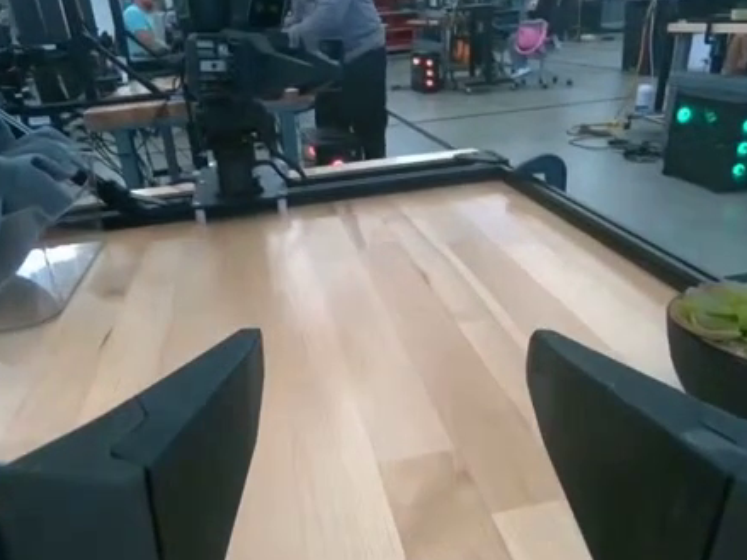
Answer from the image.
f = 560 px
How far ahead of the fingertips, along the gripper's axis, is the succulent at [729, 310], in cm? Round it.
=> 17
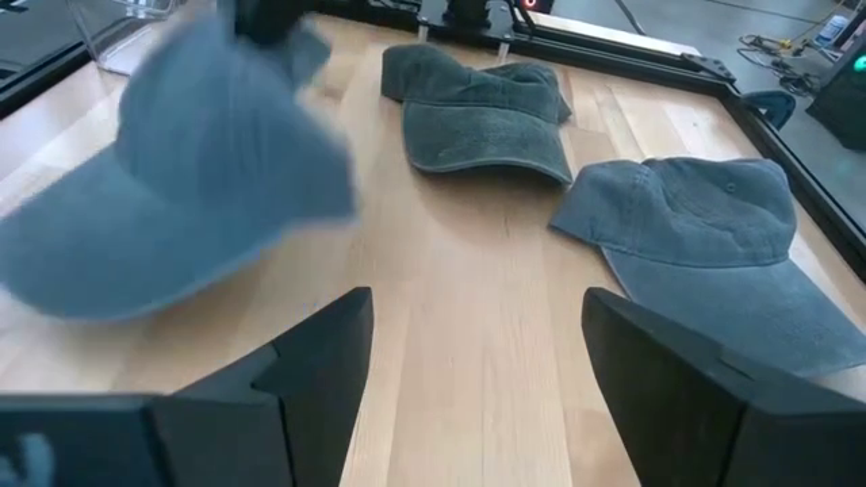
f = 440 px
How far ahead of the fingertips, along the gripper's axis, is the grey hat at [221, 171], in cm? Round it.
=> 10
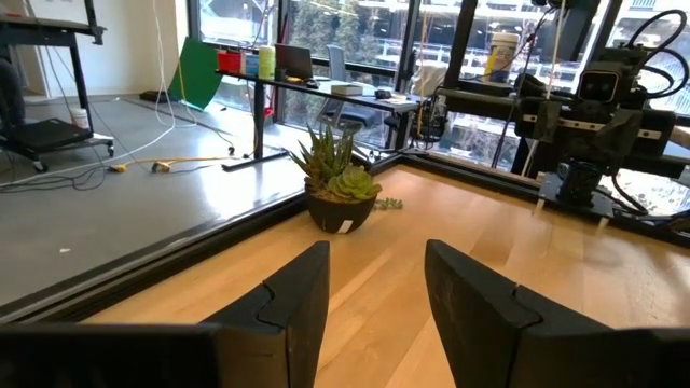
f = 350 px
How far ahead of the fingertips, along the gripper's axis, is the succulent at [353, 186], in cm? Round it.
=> 35
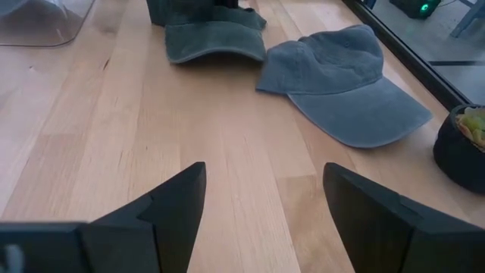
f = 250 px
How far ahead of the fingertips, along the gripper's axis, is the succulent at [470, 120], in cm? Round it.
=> 14
